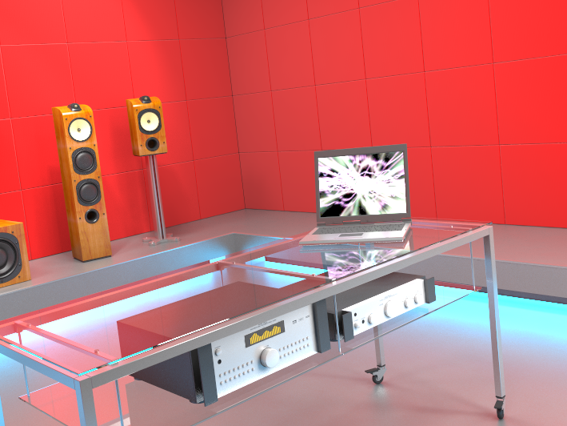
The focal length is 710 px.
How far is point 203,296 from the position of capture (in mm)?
1867

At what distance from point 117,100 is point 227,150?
3.74 ft

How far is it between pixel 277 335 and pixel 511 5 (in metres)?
3.11

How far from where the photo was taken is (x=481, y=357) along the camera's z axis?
3.08 m

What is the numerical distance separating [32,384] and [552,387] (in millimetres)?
2242

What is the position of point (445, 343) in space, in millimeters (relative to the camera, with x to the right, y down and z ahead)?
(735, 591, 3281)

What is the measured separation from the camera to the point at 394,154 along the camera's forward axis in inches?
99.3

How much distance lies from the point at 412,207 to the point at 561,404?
2496 mm

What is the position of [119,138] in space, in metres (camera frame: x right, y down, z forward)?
(-1.26, -0.57, 5.39)

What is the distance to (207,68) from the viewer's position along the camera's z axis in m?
5.94

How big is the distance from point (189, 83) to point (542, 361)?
12.4ft

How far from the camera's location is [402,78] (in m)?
4.82

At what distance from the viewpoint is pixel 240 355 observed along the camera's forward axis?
1743 mm

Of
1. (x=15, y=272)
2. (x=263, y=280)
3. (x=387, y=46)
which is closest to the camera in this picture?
(x=263, y=280)

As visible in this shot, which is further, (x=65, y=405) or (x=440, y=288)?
(x=440, y=288)

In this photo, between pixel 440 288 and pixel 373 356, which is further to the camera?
pixel 373 356

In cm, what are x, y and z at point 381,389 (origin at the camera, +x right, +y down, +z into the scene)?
(38, 70, 286)

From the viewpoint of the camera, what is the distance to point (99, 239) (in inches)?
186

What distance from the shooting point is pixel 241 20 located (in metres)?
5.87

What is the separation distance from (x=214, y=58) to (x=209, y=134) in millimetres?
659

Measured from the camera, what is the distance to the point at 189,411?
66.3 inches

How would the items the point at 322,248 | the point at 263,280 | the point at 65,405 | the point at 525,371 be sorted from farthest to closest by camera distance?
the point at 525,371 > the point at 322,248 > the point at 263,280 > the point at 65,405

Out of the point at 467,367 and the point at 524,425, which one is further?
the point at 467,367
